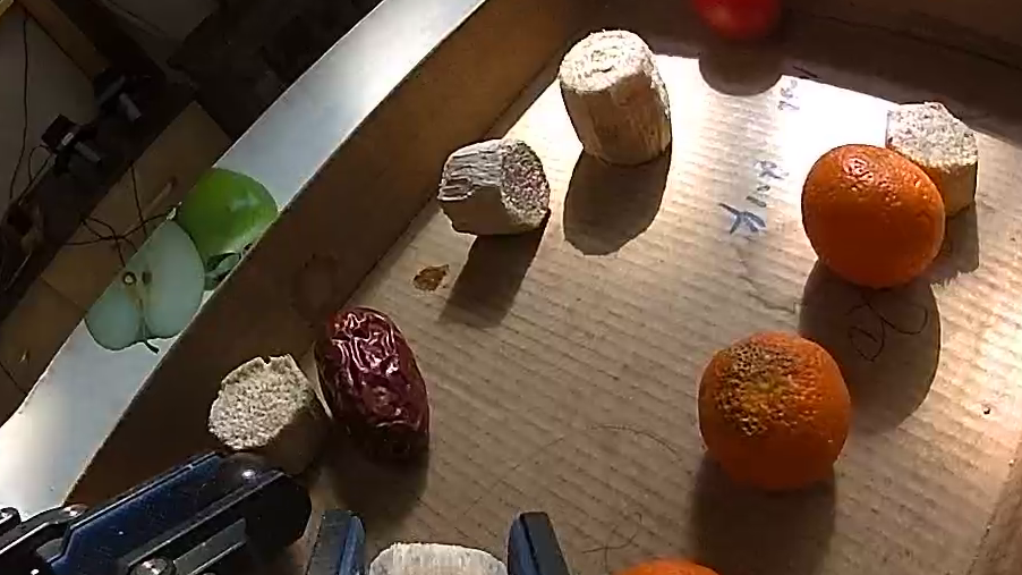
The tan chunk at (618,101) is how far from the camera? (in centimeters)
17.8 centimeters
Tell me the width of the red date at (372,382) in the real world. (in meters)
0.025 meters
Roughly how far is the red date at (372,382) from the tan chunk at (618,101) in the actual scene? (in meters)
0.101 meters
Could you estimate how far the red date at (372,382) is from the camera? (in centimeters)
17.0 centimeters
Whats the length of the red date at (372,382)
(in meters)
0.042 meters
